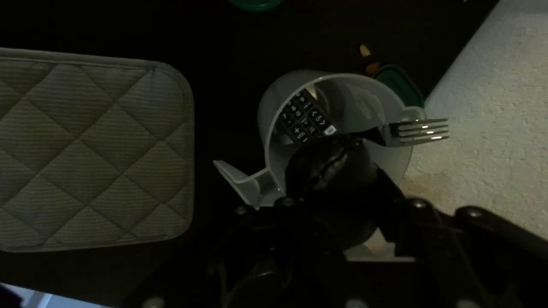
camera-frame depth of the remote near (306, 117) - 0.33 m
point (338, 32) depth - 0.34 m
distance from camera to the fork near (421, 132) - 0.25 m
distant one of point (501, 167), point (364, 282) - point (501, 167)
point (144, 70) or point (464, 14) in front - point (144, 70)
